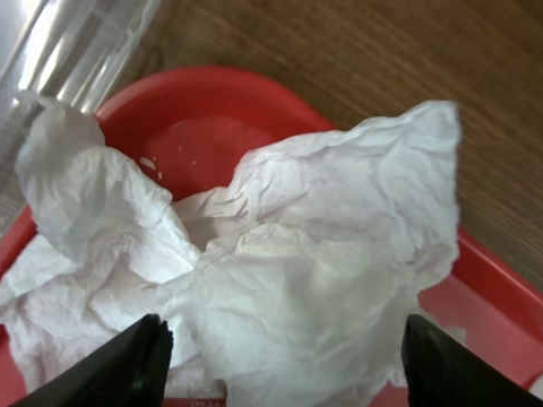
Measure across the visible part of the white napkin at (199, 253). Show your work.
Actual size ≈ 14.4 cm
Edges: (22, 253), (456, 254)
Size in pixels = sqrt((456 - 22)^2 + (254 - 253)^2) = 434 px
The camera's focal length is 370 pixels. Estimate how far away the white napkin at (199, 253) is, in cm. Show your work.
Distance = focal length * actual size / size in pixels = 370 * 14.4 / 434 = 12.3 cm
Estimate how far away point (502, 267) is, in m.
0.15
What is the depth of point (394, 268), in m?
0.12
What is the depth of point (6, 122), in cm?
12.0
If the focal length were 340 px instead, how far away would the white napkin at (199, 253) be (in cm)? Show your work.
Distance = focal length * actual size / size in pixels = 340 * 14.4 / 434 = 11.3 cm
